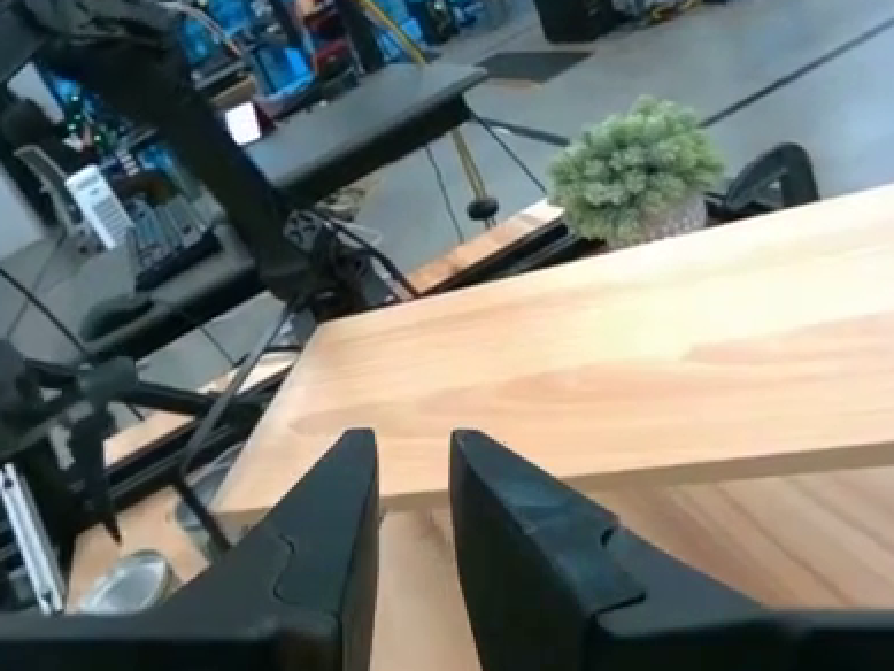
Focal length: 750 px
**Looking at the picture, what's the actual width of the spiky green plant?
A) 0.31 meters B) 0.10 meters C) 0.18 meters**
B)

**Roughly how long would you say the spiky green plant is?
A) 0.26 meters B) 0.15 meters C) 0.45 meters**
B)

**What distance is the spiky green plant from the camera at?
A) 0.65 meters B) 0.95 meters**
A)

